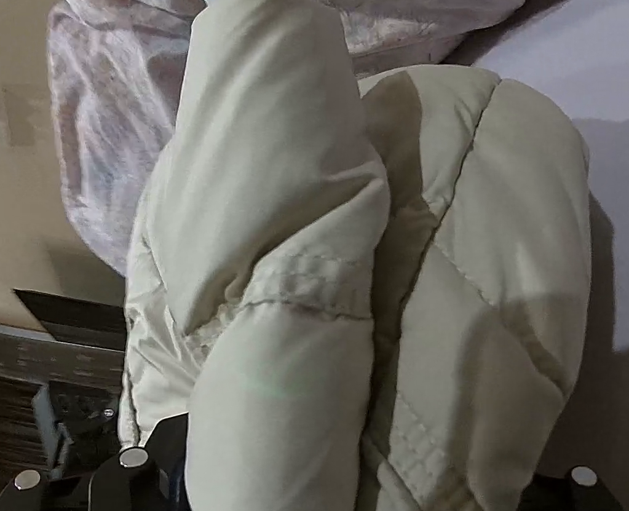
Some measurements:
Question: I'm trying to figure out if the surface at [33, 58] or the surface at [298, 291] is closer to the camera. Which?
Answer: surface at [298, 291]

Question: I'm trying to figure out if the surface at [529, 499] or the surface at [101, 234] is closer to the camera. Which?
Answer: surface at [529, 499]

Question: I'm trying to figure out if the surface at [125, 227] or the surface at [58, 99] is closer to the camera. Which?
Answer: surface at [58, 99]

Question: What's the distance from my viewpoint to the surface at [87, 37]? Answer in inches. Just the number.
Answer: 10.8

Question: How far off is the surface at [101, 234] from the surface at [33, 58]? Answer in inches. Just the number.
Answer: 12.9

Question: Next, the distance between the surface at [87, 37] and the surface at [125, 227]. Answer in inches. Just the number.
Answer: 12.2

